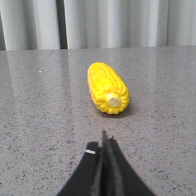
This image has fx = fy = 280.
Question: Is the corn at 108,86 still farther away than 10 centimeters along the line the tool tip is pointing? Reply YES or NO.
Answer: YES

